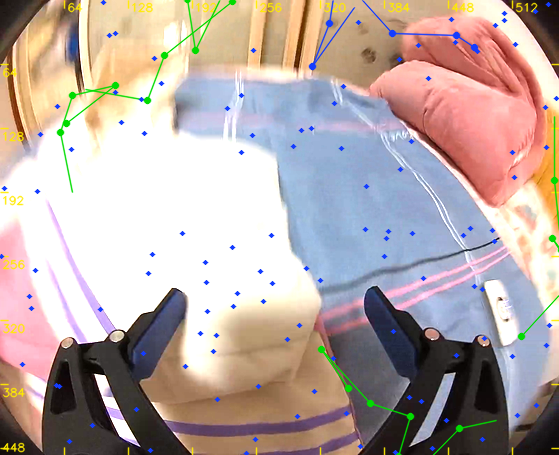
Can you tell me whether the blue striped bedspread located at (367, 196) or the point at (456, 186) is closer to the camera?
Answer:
The blue striped bedspread located at (367, 196).
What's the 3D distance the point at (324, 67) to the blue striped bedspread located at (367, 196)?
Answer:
About 34.0 inches.
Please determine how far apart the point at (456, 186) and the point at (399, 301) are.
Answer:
About 12.7 inches.
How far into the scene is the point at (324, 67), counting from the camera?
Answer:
About 30.0 inches.
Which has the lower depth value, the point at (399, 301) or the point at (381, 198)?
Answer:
The point at (399, 301).
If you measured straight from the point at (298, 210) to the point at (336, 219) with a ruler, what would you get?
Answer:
About 1.7 inches.
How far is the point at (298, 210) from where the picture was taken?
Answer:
About 9.0 inches.
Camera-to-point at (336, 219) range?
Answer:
About 9.0 inches.
